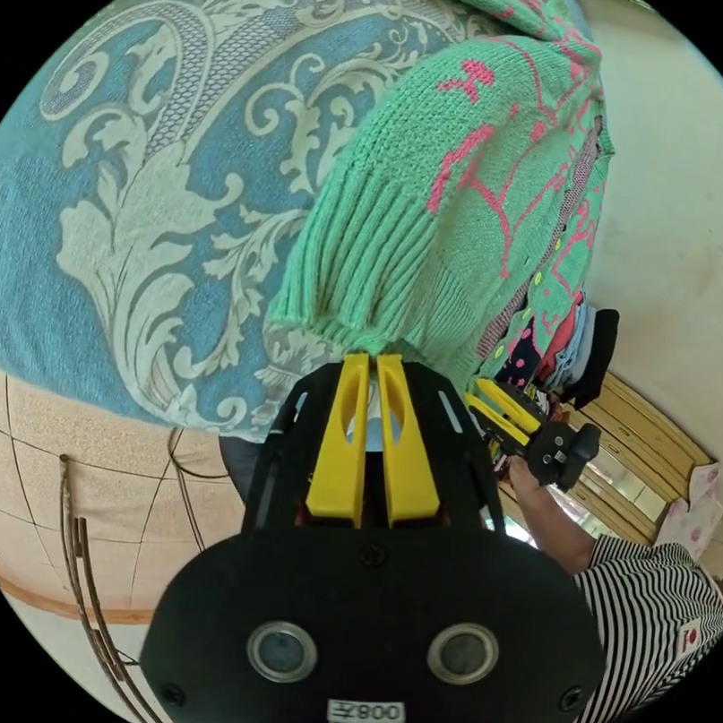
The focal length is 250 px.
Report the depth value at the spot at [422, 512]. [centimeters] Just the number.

6.0

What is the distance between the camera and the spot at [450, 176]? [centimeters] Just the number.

10.6

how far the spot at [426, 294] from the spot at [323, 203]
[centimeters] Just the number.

10.3

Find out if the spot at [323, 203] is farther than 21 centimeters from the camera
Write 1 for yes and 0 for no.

0

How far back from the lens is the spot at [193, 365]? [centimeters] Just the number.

11.6

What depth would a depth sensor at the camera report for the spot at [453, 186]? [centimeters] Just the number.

11.2

